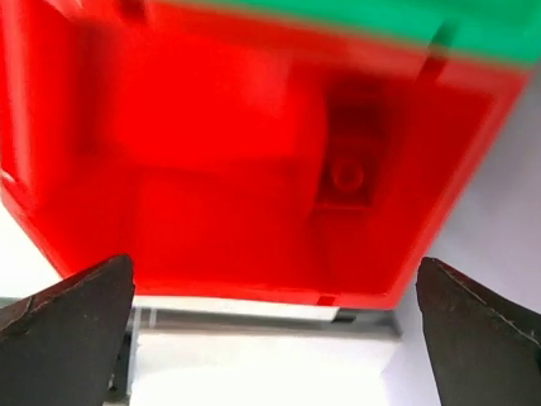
Kindly provide the distance between pixel [80, 149] and pixel [386, 289]. In millimetres, please. 152
How far from pixel [413, 17] is pixel [201, 329] in millimetres? 257
Straight-line distance, pixel [109, 352] to pixel [434, 185] in millimetres? 131
Need the farther of pixel [413, 17] and pixel [386, 289] from the camera. pixel [386, 289]
Which one is less deep in the scene, pixel [434, 185] or pixel [80, 149]? pixel [434, 185]
is pixel [489, 129] further away than 270 mm from cam
Answer yes or no. No.
How far is pixel [109, 352] from where the picture was taken in millimetres? 133
